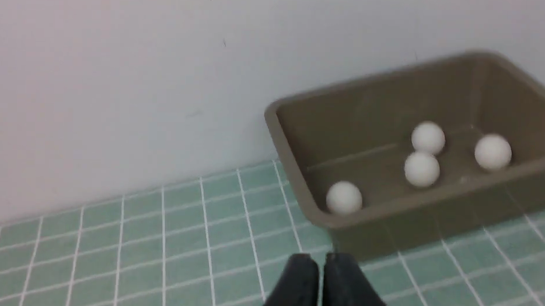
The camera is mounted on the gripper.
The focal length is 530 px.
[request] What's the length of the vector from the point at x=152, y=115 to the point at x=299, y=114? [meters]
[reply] A straight line from the point at x=152, y=115 to the point at x=299, y=114 would be 0.172 metres long.
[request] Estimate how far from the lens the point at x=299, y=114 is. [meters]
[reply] In camera coordinates, the point at x=299, y=114 has a depth of 0.625 metres.
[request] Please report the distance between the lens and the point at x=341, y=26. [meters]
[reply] The distance between the lens and the point at x=341, y=26 is 0.610 metres.
